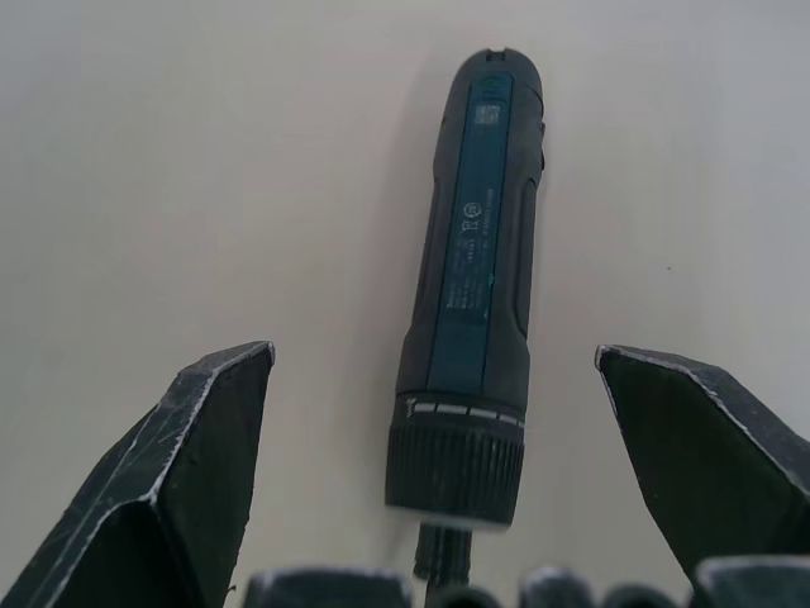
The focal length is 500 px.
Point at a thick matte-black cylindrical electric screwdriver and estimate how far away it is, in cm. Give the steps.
Pixel: (462, 383)
Endpoints: (412, 313), (527, 322)
Size in the image = √((527 - 412)² + (322 - 313)²) = 115 px
Physical size ≈ 3.2 cm
Depth = focal length × physical size / size in the image = 500 × 3.2 / 115 = 13.9 cm
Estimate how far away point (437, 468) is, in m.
0.121
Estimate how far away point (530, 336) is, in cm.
16.2
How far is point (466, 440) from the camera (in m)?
0.122
